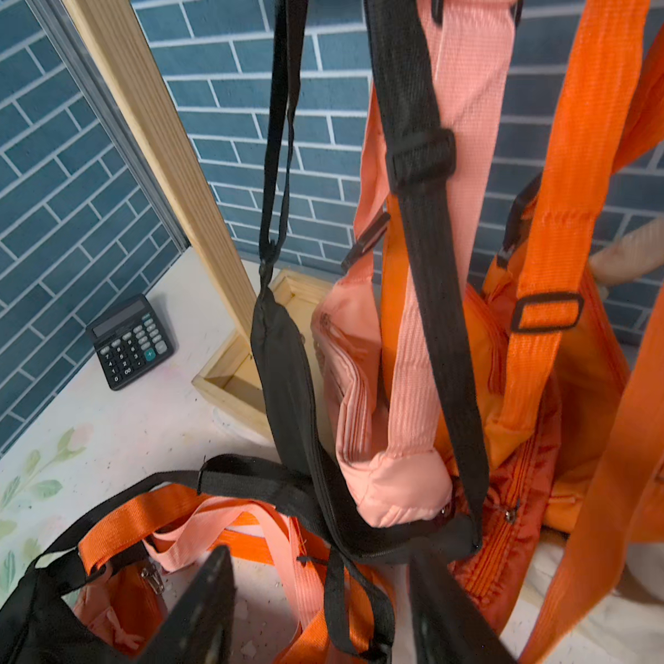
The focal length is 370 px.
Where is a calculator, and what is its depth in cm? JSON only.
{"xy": [130, 340], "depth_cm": 65.5}
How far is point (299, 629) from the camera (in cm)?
36.4
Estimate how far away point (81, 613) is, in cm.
37.4
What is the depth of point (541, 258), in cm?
17.7
